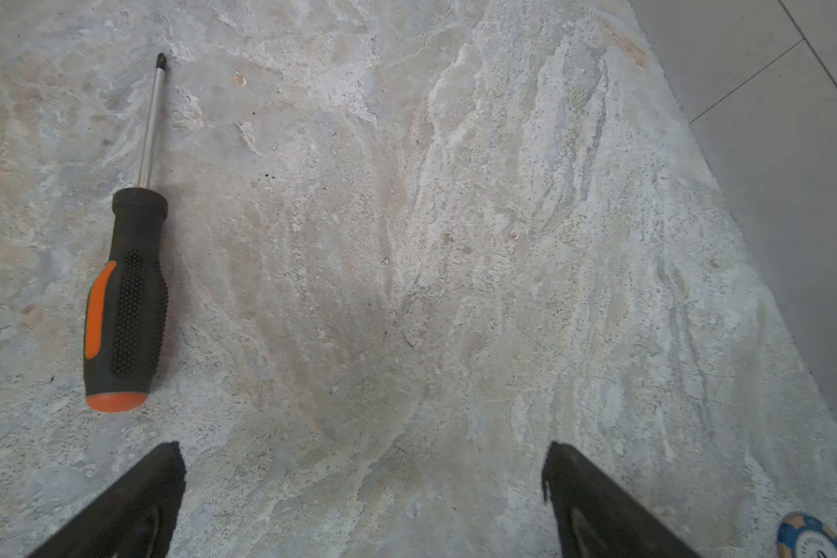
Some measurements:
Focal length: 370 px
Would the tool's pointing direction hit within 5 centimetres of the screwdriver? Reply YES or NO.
NO
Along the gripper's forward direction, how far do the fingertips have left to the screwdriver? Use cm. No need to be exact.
7 centimetres
